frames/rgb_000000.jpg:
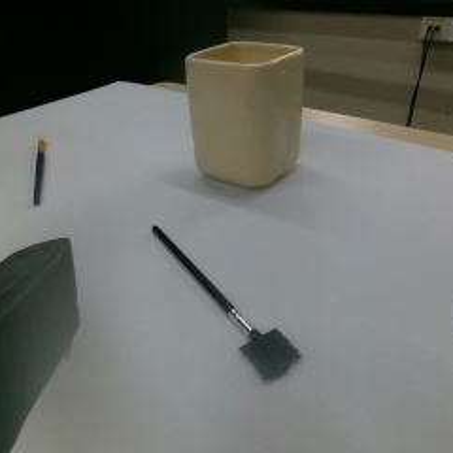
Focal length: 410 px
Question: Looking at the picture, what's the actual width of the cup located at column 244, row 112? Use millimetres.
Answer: 96mm

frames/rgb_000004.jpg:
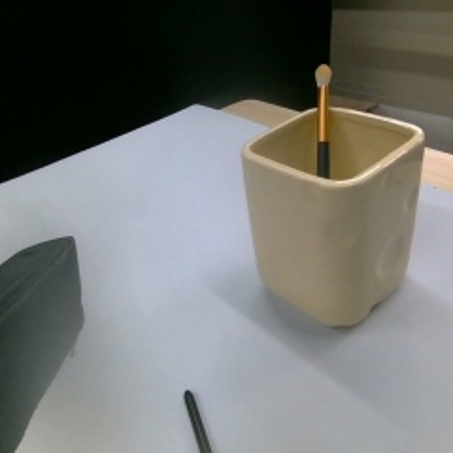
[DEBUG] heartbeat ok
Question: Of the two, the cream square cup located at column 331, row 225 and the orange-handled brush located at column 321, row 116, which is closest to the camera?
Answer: the cream square cup

